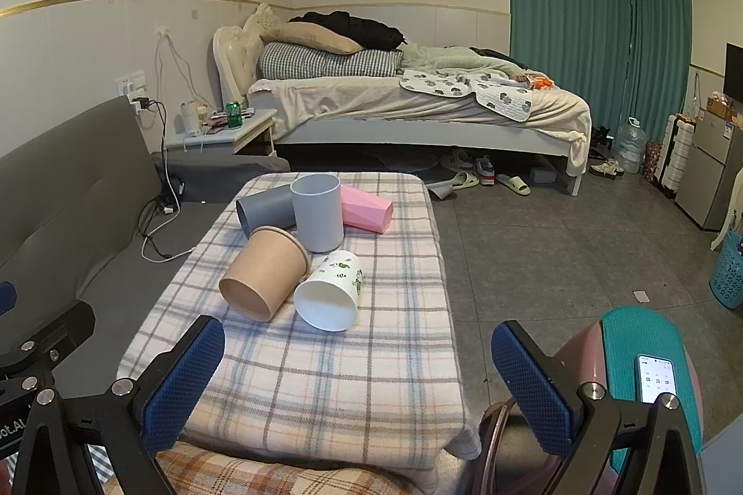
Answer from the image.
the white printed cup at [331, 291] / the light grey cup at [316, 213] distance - 14.1 centimetres
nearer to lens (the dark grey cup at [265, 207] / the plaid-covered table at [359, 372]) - The plaid-covered table
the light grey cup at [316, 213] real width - 6.8 centimetres
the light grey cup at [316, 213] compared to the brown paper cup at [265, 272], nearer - The brown paper cup
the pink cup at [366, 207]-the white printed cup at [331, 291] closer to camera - The white printed cup
